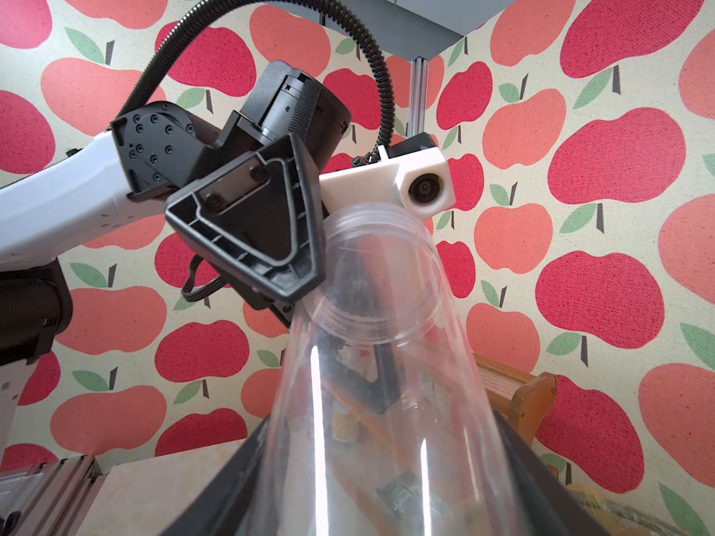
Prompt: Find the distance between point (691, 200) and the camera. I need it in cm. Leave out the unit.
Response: 36.3

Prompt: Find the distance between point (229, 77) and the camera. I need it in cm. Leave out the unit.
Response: 69.4

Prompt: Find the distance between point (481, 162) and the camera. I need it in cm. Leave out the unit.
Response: 68.8

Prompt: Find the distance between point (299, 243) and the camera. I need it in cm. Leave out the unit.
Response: 10.0

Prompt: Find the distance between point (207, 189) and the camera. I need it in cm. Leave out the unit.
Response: 11.4

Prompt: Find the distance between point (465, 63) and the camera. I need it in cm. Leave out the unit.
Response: 75.2

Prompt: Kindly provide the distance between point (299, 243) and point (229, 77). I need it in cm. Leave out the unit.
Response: 76.4

